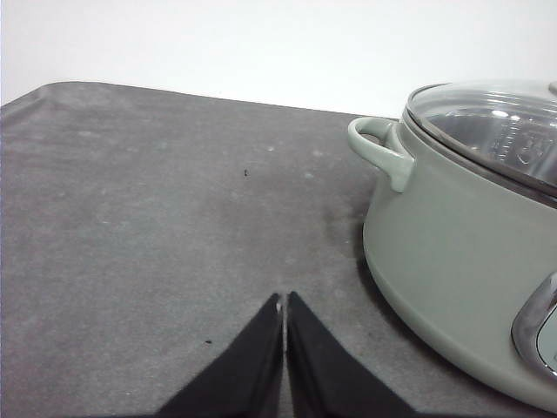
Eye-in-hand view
Checking: how far is pixel column 210, row 332 from my camera right now, in inches? Answer in JSON.
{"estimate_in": 10.5}
Which has the lower depth value, pixel column 321, row 328 or pixel column 119, row 16? Answer in JSON.
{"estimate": "pixel column 321, row 328"}
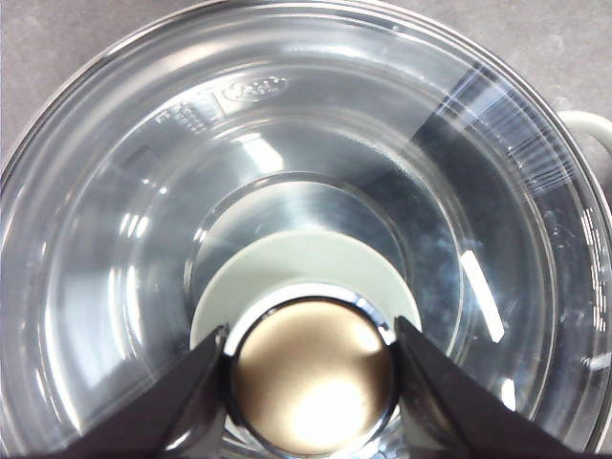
Checking: how far is pixel column 74, row 319 from my camera right now, in inches? Answer in JSON.
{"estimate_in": 7.5}
Which has the lower depth value, pixel column 244, row 26 or pixel column 329, row 402? Answer in JSON.
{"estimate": "pixel column 329, row 402"}
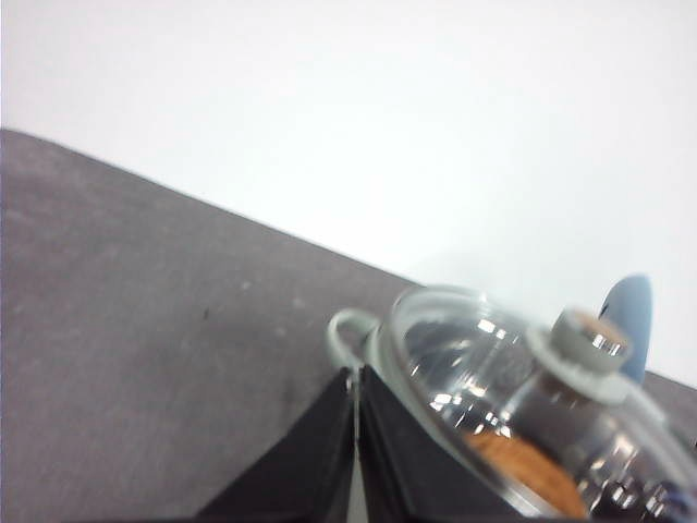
Checking: how far is pixel column 10, row 301 from my camera right now, in inches? Answer in JSON.
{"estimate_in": 15.5}
Which has the lower depth value, pixel column 281, row 336 or pixel column 668, row 235? Answer in JSON.
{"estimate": "pixel column 281, row 336"}
